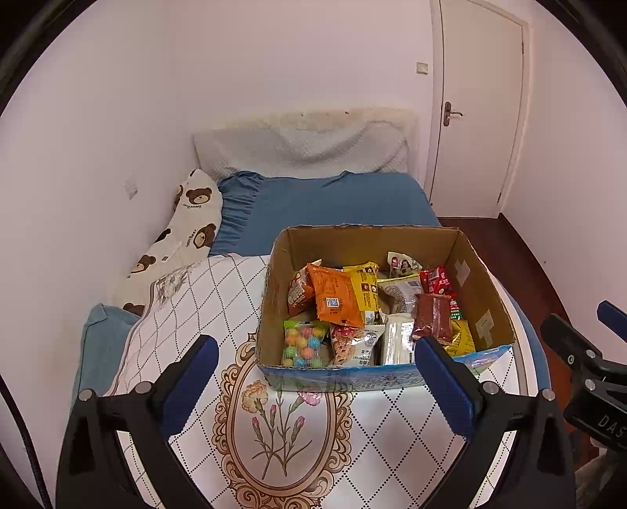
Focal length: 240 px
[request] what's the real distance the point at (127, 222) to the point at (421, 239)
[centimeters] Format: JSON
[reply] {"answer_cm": 106.2}
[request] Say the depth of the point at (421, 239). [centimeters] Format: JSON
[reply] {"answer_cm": 35.8}
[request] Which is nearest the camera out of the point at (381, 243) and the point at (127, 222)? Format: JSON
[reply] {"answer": "point at (381, 243)"}
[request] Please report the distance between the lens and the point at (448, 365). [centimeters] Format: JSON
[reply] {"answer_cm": 7.7}
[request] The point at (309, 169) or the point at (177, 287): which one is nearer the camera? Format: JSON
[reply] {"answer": "point at (177, 287)"}
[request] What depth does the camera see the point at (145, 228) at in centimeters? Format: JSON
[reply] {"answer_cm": 89.7}
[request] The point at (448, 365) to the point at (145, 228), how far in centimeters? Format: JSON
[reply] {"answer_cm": 118.2}
